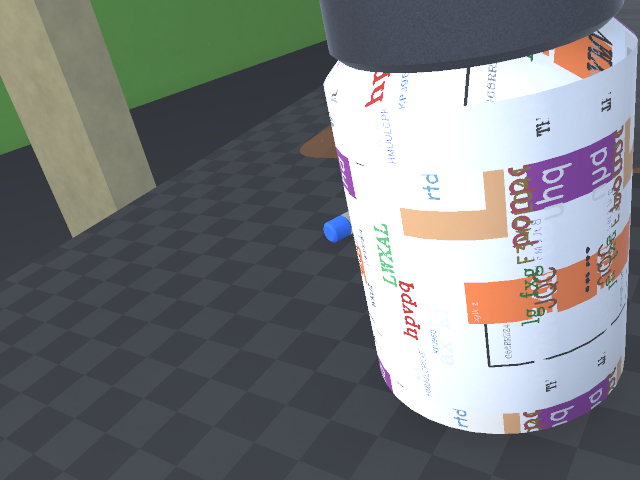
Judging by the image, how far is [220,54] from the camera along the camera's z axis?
3.314 metres

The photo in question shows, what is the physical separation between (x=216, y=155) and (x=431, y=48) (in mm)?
271

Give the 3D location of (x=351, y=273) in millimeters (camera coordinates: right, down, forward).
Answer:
(11, 12, 221)

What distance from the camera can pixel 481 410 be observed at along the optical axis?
137mm

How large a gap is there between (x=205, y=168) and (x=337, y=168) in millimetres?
82

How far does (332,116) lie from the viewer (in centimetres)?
12.8

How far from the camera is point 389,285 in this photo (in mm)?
134

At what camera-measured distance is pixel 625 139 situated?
0.117 metres

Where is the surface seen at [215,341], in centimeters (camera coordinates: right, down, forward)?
(-3.4, 3.3, 20.2)

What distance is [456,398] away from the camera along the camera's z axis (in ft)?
0.453

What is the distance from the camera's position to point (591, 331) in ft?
0.425

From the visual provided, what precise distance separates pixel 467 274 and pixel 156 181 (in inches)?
83.17

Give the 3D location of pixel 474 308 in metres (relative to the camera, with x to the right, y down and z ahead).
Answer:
(0.031, 0.014, 0.124)

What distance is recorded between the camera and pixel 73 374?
0.662 ft

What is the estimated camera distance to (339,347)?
18.7 centimetres

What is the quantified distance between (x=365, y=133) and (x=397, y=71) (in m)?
0.013

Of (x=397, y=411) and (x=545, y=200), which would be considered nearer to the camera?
(x=545, y=200)

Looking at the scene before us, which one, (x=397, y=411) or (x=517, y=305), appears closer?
(x=517, y=305)

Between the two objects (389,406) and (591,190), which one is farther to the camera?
(389,406)

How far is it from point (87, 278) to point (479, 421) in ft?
0.590
